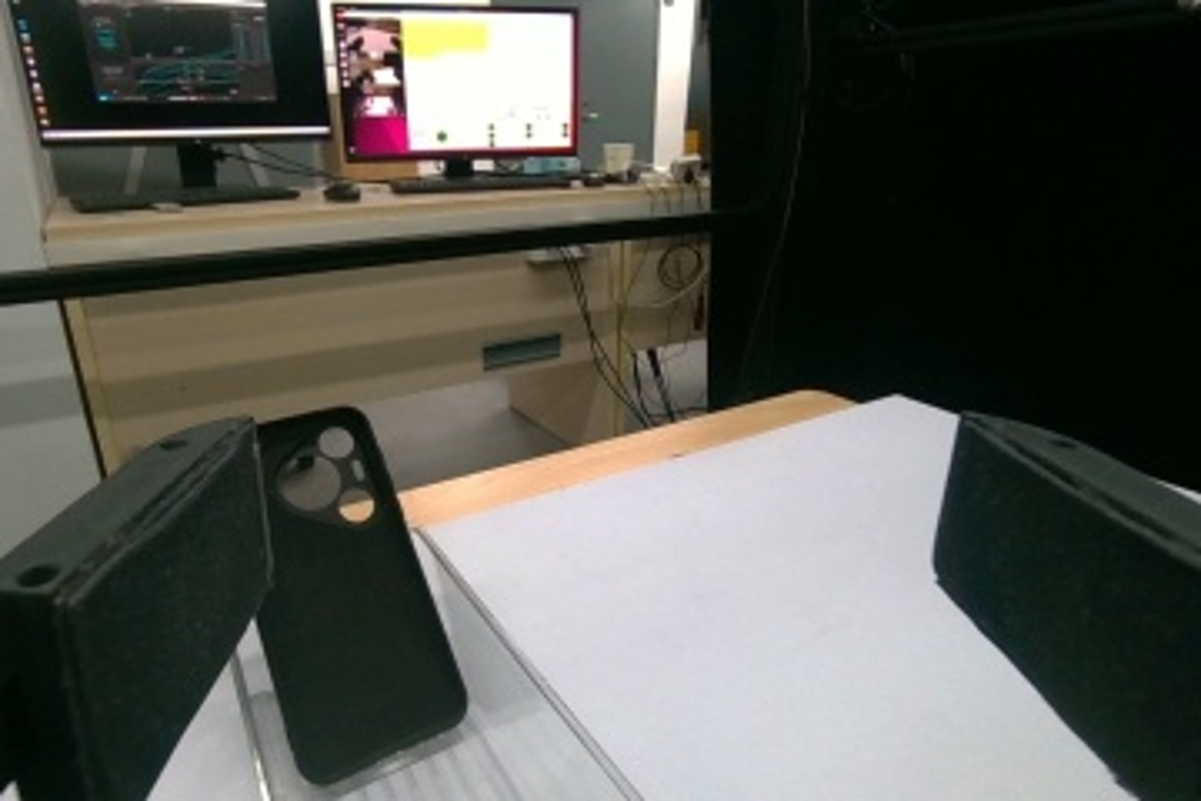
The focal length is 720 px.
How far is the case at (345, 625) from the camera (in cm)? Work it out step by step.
Real size ~ 16.6 cm
Endpoints: (272, 420), (392, 757)
Size in pixels = sqrt((392 - 272)**2 + (757 - 420)**2) = 358 px
Distance = focal length * real size / size in pixels = 720 * 16.6 / 358 = 33.4 cm
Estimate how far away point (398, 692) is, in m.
0.324
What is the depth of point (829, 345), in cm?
168.7
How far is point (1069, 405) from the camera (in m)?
1.267
